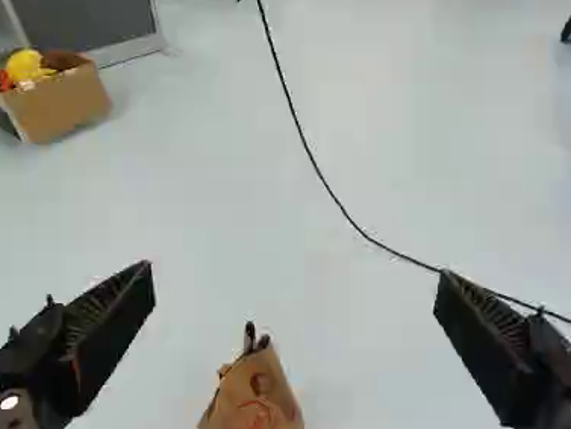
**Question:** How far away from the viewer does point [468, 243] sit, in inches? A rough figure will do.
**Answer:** It's about 56 in away.

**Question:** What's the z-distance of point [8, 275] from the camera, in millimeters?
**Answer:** Its depth is about 1270 mm.

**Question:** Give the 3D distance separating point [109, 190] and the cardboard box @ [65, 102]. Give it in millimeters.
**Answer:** About 569 mm.

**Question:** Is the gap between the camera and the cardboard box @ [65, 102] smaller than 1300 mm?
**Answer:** No

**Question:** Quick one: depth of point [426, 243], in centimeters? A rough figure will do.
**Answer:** Approximately 142 cm.

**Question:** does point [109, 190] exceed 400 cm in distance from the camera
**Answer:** No

